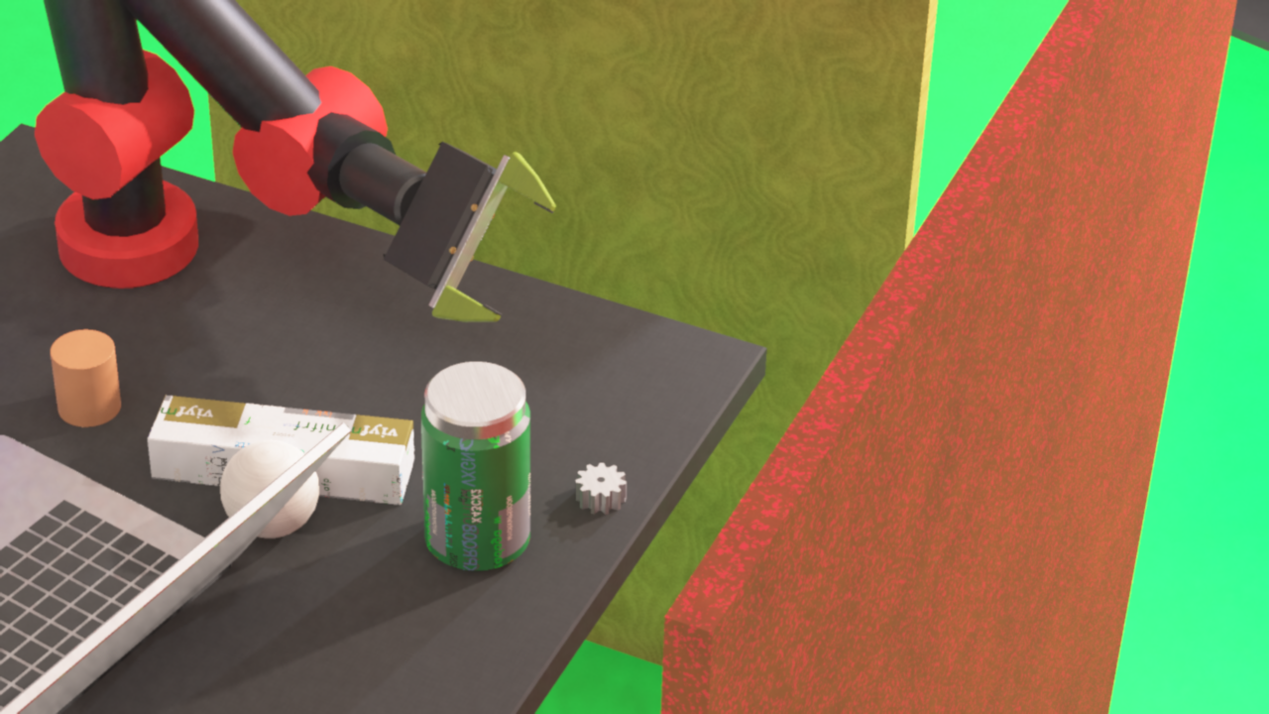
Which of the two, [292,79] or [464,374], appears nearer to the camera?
[464,374]

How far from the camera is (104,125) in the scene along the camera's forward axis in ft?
6.890

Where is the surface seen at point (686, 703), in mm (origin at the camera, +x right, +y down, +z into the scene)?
(20, 136, 1133)

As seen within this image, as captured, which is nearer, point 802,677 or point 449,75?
point 802,677

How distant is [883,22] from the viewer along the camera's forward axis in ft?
7.542

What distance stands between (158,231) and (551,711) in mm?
803

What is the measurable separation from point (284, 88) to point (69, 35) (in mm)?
163

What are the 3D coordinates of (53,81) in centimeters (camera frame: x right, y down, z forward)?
(-73.3, -34.7, 363.4)

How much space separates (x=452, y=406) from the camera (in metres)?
1.887

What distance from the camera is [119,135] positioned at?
2107 mm

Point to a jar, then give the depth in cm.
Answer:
(476, 466), 189.2 cm

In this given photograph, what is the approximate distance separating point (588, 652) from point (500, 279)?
745 millimetres

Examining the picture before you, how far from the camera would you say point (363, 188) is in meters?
2.113

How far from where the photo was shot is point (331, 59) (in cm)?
257.6

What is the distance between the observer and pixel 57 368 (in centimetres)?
204.0

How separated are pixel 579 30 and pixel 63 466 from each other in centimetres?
65.3

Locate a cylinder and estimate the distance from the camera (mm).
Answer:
(85, 378), 2039 mm

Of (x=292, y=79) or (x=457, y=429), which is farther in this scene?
(x=292, y=79)

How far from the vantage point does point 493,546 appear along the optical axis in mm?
1940
